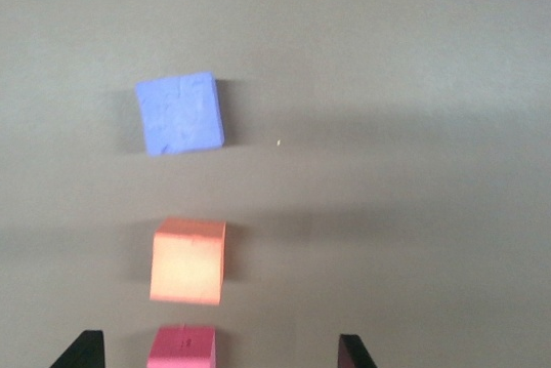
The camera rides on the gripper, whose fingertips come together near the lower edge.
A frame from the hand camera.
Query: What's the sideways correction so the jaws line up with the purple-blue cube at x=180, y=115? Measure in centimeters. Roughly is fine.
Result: From here, 4 centimeters left.
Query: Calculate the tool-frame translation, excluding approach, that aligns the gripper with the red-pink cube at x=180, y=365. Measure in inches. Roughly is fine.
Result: Move the gripper 2 inches left and 4 inches down.
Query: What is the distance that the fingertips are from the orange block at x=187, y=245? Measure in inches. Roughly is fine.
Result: About 7 inches from the orange block at x=187, y=245.
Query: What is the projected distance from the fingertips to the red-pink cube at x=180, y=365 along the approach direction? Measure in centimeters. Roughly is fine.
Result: 20 centimeters more.
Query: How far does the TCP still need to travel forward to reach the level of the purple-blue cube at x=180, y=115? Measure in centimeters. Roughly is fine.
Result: 16 centimeters more.
